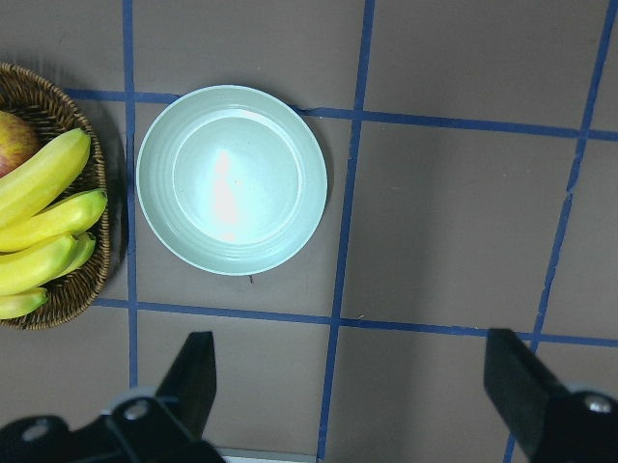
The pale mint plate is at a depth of 48.0 centimetres.
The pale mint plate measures 19.4 centimetres across.
